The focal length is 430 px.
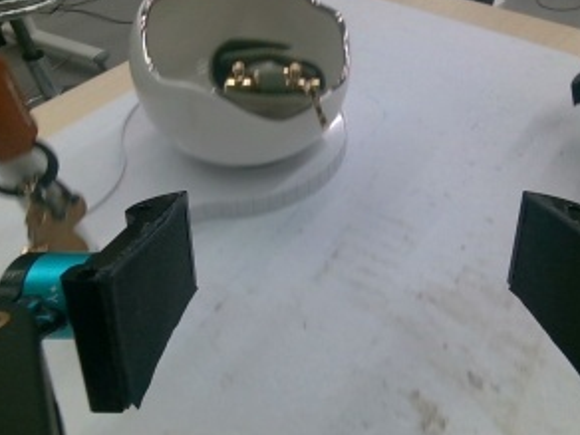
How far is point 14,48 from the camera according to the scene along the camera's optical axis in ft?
5.52

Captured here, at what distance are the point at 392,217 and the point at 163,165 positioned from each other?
156 millimetres

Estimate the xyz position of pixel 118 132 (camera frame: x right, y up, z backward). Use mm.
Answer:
(-131, 65, -336)

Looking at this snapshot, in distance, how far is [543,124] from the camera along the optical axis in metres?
0.34

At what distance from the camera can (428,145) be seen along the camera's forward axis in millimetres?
324

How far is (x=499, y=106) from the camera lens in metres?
0.36

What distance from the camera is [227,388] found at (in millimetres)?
208

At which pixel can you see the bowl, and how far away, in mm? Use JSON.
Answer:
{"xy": [241, 84], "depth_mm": 220}

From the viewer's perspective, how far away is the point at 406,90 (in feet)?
1.23

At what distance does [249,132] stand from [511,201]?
0.599ft

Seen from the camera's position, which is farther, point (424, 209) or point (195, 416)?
point (424, 209)

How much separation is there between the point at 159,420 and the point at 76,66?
1.72 meters

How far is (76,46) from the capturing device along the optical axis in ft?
5.24

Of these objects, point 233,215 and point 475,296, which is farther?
point 233,215

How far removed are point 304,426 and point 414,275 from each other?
0.10m

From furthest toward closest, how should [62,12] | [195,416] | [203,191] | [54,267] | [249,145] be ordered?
[62,12]
[203,191]
[249,145]
[195,416]
[54,267]

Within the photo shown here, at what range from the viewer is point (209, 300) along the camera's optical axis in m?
0.24

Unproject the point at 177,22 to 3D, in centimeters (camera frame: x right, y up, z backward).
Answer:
(-7.0, 12.2, -27.2)
